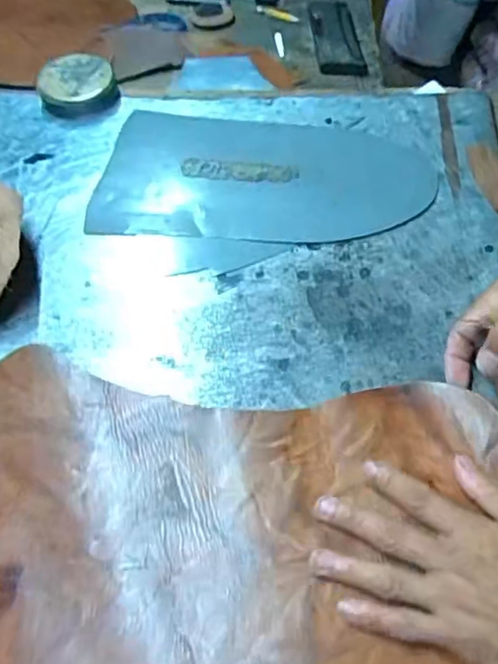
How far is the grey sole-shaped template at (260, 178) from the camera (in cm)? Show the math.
Opposite edges: (103, 172), (437, 189)
Actual size ≈ 31.6 cm
Apparent size = √((437 − 103)² + (189 − 172)²) = 334 px
Focal length ≈ 590 px
Distance from the camera = focal length × actual size ÷ apparent size = 590 × 31.6 ÷ 334 = 55.8 cm
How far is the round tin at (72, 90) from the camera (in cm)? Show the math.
Opposite edges: (35, 86), (118, 86)
Actual size ≈ 8.5 cm
Apparent size = 118 − 35 = 83 px
Distance from the camera = focal length × actual size ÷ apparent size = 590 × 8.5 ÷ 83 = 60.4 cm
